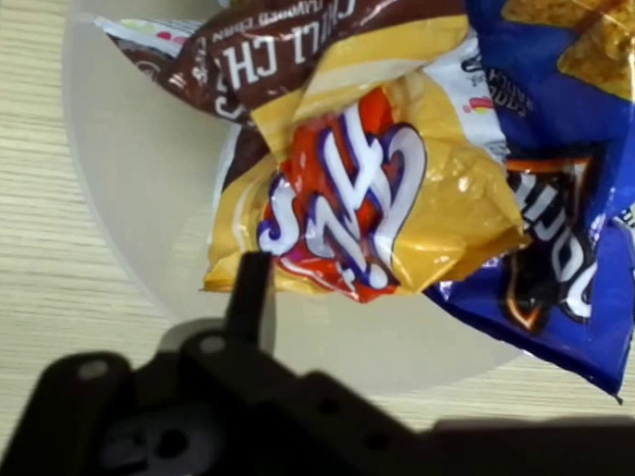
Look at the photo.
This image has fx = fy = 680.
**Question:** farther from camera: the spot at 444,105 than the spot at 309,304? (yes/no)
**Answer:** no

**Question:** At what distance from the camera does the spot at 433,133 appear, in inches?
**Answer:** 6.7

**Question:** How far away from the viewer does the spot at 242,342 sit, in inches?
**Answer:** 4.7

**Question:** From the camera, how far is the spot at 409,194, in inches?
**Answer:** 6.8

